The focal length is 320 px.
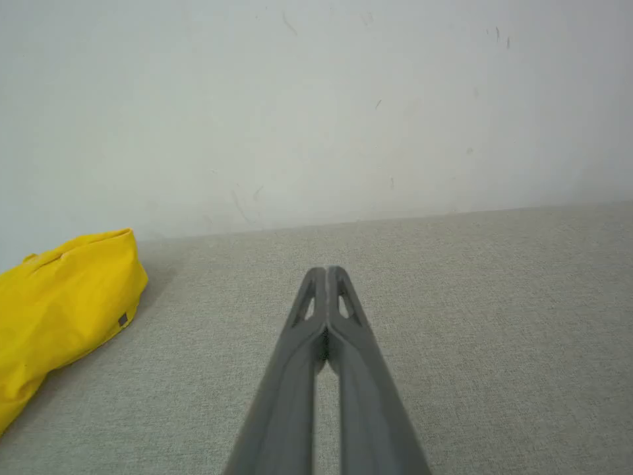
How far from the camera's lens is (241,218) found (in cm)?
58.7

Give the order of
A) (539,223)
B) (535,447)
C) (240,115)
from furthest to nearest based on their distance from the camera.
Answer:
(240,115)
(539,223)
(535,447)

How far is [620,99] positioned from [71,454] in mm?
779

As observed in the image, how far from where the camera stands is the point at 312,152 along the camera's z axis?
517mm

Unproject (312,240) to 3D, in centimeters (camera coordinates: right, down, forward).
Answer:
(-0.5, 0.3, 40.0)

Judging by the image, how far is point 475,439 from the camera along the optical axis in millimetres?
191

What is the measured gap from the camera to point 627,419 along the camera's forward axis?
18.6 centimetres

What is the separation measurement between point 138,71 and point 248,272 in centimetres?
32.8

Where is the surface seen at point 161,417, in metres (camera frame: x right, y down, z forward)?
(-0.104, 0.122, 0.228)

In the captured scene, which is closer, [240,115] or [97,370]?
[97,370]

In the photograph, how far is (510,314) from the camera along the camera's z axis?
26.3 cm

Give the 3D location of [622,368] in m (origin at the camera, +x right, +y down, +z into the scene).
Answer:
(0.216, 0.093, 0.212)

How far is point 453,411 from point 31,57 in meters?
0.629

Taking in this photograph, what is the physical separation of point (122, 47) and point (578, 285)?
0.596 m

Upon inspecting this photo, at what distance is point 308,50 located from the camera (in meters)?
0.432

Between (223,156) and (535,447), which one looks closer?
(535,447)

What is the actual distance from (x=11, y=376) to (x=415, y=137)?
52.6cm

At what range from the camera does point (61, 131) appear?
49.5cm

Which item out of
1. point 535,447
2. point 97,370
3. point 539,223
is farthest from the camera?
point 539,223

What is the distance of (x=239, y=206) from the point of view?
57.4cm

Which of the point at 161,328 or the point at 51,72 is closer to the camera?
the point at 161,328

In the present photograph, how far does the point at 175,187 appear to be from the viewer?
1.812ft

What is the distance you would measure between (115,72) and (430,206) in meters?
0.526
